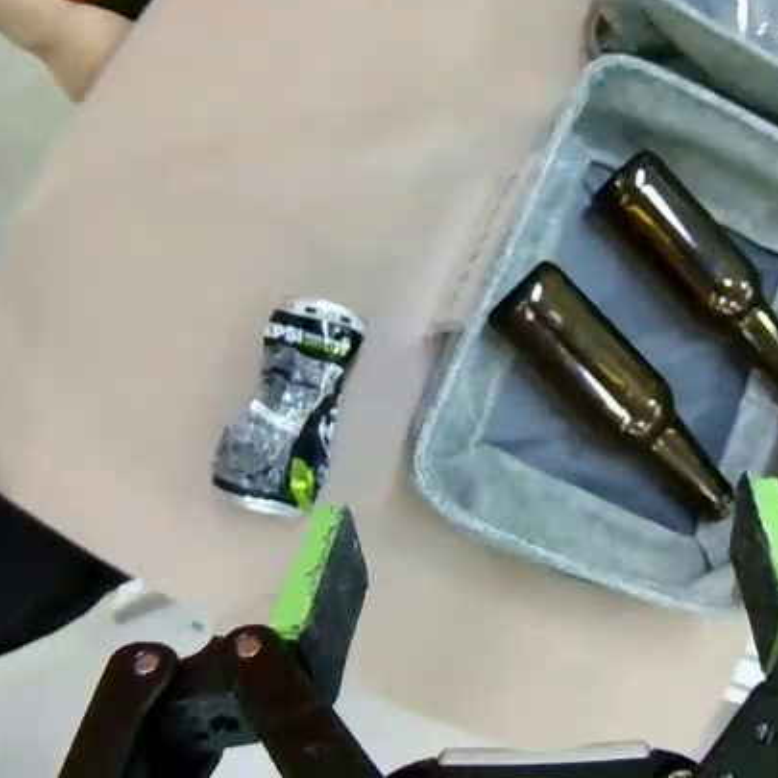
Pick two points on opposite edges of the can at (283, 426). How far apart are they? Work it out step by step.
Physical size ≈ 12.4 cm
Opposite edges: (256, 509), (326, 299)
Size in pixels = √((326 - 256)² + (509 - 299)²) = 221 px
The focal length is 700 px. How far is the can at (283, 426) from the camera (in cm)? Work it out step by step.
Depth = focal length · physical size / size in pixels = 700 · 12.4 / 221 = 39.3 cm
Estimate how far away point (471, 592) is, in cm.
41.8
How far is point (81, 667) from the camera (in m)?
1.17
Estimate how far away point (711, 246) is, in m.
0.40
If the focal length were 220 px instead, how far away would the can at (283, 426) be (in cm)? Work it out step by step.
Depth = focal length · physical size / size in pixels = 220 · 12.4 / 221 = 12.3 cm
